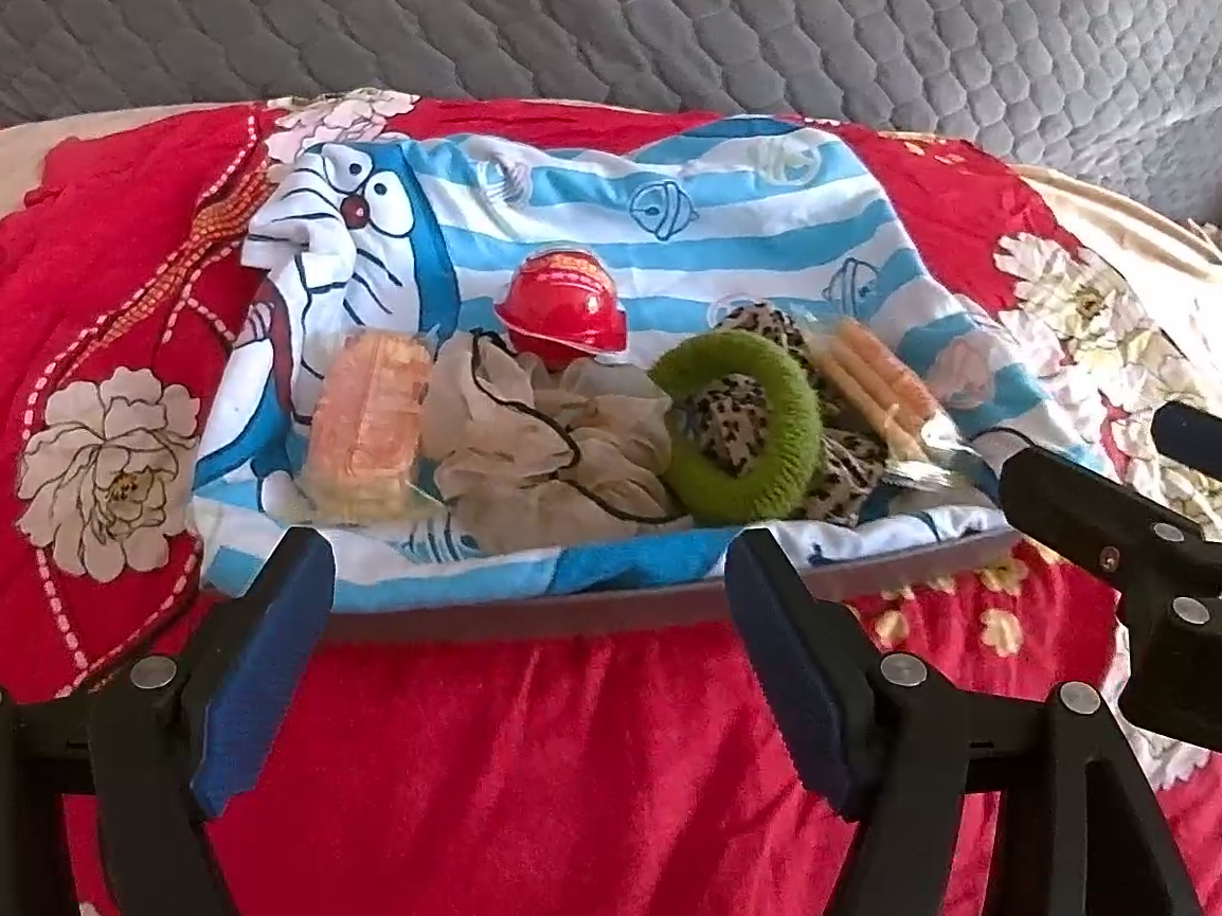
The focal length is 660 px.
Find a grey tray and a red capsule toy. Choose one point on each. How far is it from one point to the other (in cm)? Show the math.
Grey tray: at (493, 625), depth ≈ 18.4 cm
Red capsule toy: at (562, 307), depth ≈ 24.5 cm
Offset across the image ≈ 10.1 cm
Depth offset = 24.5 - 18.4 = 6.1 cm
Distance = √(offset across the image² + depth offset²) = √(10.1² + 6.1²) = 11.8 cm
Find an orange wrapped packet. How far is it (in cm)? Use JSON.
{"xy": [366, 429], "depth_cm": 20.8}
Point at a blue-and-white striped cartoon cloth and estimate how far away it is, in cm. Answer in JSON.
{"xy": [652, 233], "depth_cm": 33.5}
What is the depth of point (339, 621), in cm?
17.6
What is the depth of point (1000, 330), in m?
0.310
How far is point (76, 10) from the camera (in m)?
0.396
